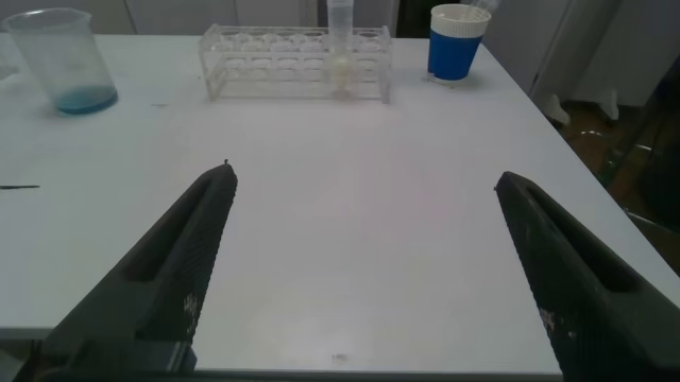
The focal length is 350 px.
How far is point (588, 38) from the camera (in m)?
1.522
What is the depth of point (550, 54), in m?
1.412
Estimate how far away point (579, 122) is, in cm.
169.5
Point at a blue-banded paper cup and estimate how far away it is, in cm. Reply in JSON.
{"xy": [459, 24], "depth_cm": 43.7}
